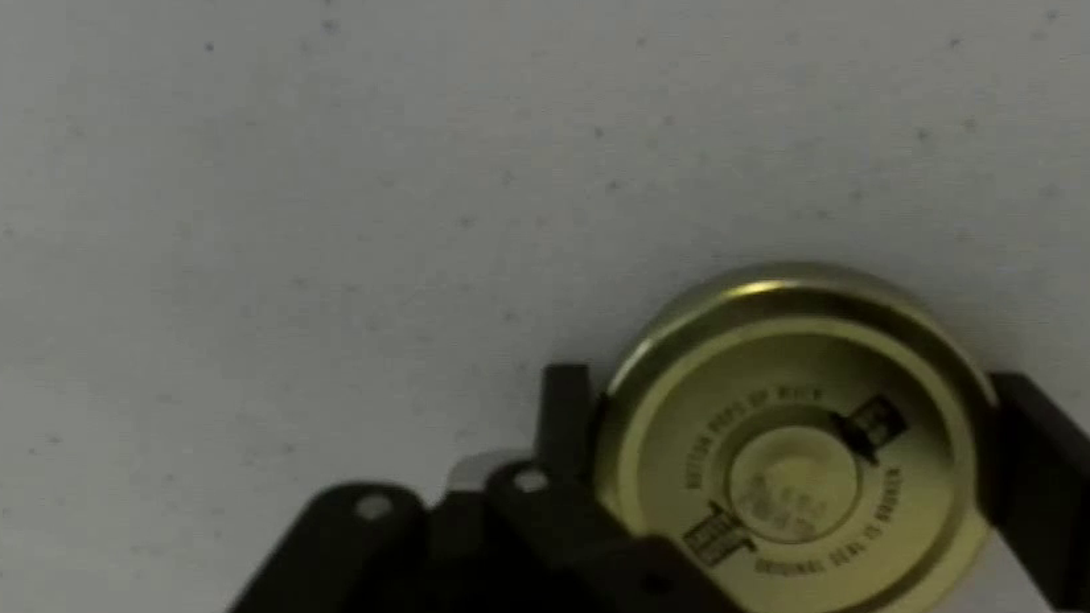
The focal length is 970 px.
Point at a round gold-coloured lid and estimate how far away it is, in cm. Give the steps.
Pixel: (794, 419)
Opposite edges: (647, 331), (975, 554)
Apparent span = sqrt((975 - 647)**2 + (554 - 331)**2) = 397 px
Actual span ~ 6.2 cm
Distance from the camera = focal length * actual span / apparent span = 970 * 6.2 / 397 = 15.1 cm
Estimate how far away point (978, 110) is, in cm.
15.0
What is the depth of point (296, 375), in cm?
16.7
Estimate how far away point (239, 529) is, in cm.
17.7
